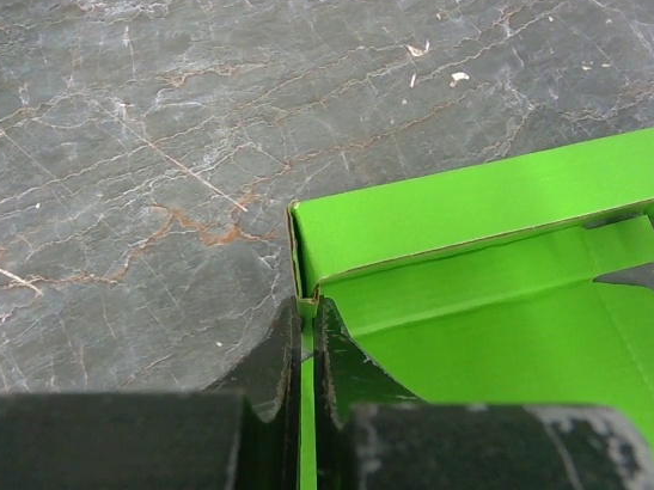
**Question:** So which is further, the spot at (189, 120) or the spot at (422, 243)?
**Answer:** the spot at (189, 120)

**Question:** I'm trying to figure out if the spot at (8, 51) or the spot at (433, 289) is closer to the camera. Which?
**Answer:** the spot at (433, 289)

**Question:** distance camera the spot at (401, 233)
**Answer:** 4.4 inches

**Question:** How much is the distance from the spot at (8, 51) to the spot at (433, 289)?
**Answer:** 8.9 inches

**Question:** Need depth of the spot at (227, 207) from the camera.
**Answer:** 7.9 inches

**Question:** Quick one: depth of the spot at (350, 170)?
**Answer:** 8.2 inches

